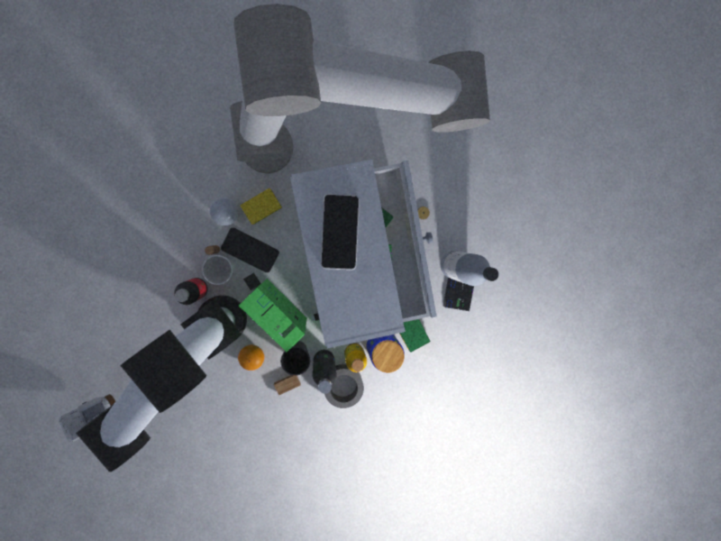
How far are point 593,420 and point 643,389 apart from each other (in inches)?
6.97

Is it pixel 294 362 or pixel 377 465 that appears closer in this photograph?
pixel 294 362

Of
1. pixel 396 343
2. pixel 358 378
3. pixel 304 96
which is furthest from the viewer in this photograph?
pixel 358 378

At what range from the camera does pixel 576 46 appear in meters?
1.310

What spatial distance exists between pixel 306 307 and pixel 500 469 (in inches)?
29.08

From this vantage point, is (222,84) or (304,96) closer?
(304,96)

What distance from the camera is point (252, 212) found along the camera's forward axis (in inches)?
48.80

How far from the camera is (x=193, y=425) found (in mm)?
1307

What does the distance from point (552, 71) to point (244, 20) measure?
99.5 cm

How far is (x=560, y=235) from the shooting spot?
1.351m

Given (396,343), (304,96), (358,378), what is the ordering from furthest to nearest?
1. (358,378)
2. (396,343)
3. (304,96)

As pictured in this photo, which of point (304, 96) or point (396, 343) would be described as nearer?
point (304, 96)

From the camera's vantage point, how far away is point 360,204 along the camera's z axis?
103.3 centimetres

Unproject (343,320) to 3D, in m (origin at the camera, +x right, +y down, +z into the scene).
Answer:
(-0.037, 0.110, 1.051)

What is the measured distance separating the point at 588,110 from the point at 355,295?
2.820 feet

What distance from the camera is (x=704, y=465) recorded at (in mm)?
1449

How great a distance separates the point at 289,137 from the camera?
1.231 m

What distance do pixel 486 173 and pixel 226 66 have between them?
29.32 inches

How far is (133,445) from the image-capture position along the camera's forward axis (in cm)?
99.1

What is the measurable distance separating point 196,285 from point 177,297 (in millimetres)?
63

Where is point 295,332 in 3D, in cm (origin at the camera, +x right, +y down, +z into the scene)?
(-15.0, 14.2, 110.0)

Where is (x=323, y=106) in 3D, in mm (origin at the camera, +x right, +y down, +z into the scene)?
(-99, -433, 1266)

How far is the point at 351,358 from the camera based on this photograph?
1.224 meters
